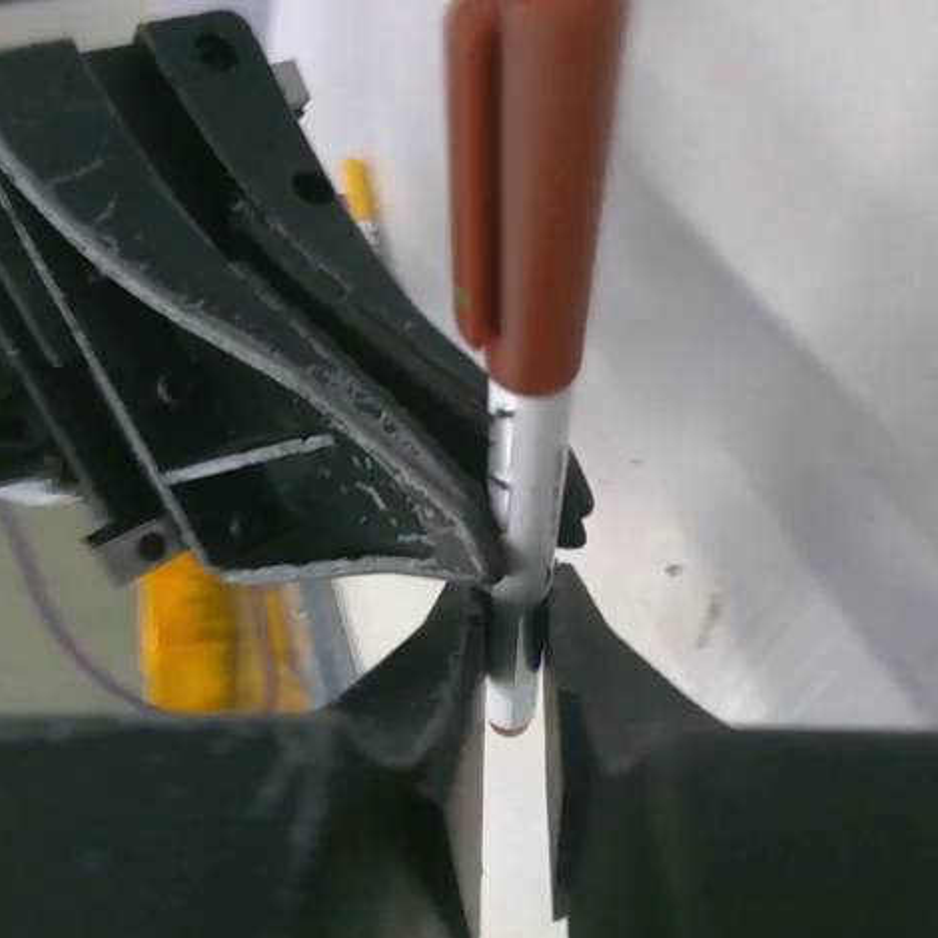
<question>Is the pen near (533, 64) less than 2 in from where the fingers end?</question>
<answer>no</answer>
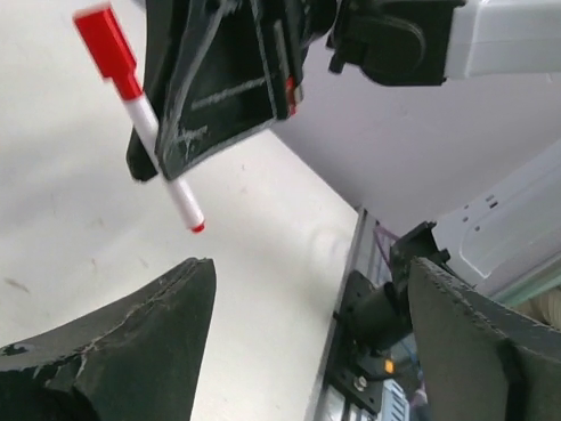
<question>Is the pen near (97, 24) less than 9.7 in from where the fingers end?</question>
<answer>yes</answer>
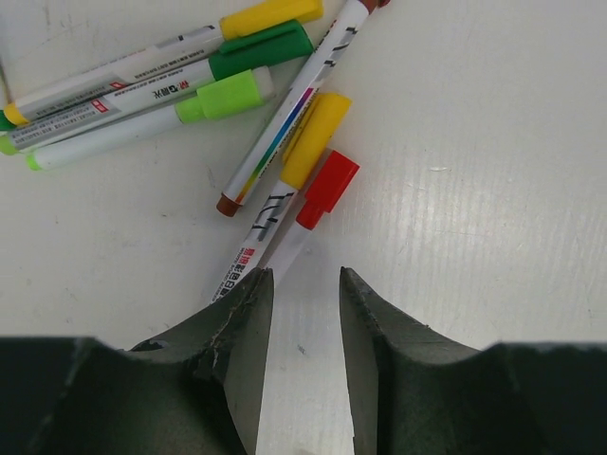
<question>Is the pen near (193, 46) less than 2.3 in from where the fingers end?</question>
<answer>no</answer>
